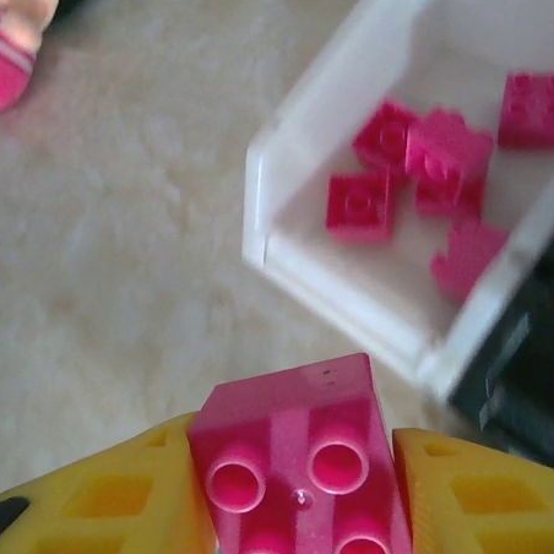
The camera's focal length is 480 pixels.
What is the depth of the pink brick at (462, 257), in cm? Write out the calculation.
Real size ≈ 3.5 cm
Opposite edges: (440, 289), (485, 225)
Size in pixels = √((485 - 440)² + (289 - 225)²) = 78 px
Distance = focal length × real size / size in pixels = 480 × 3.5 / 78 = 21.5 cm
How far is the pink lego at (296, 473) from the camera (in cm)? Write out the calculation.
Real size ≈ 3.1 cm
Opposite edges: (206, 494), (390, 452)
Size in pixels = √((390 - 206)² + (494 - 452)²) = 189 px
Distance = focal length × real size / size in pixels = 480 × 3.1 / 189 = 7.9 cm
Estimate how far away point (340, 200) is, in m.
0.250
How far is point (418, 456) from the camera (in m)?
0.075
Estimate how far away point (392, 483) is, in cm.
7.8
